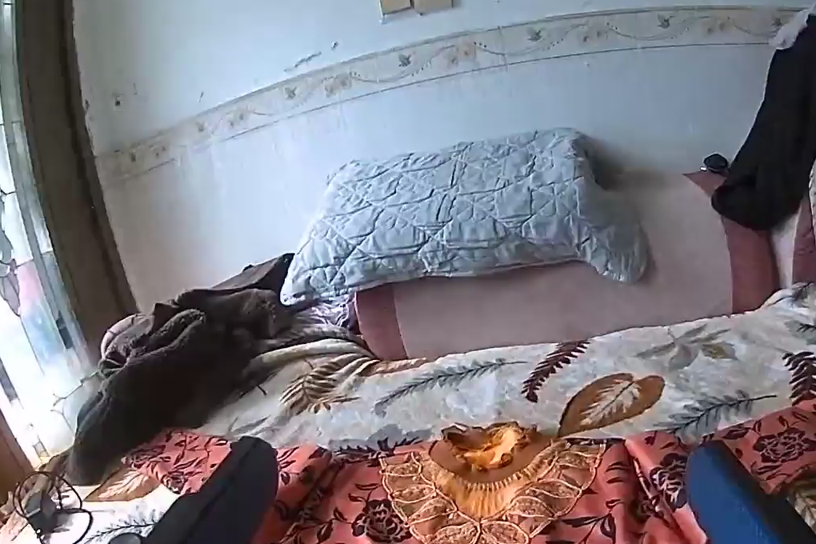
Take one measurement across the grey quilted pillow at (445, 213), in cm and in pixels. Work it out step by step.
Physical span: about 59.0 cm
Endpoints: (311, 222), (625, 203)
Apparent span = sqrt((625 - 311)^2 + (222 - 203)^2) = 315 px
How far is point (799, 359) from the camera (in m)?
0.61
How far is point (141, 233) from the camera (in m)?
1.26
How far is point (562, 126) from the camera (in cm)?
104.8
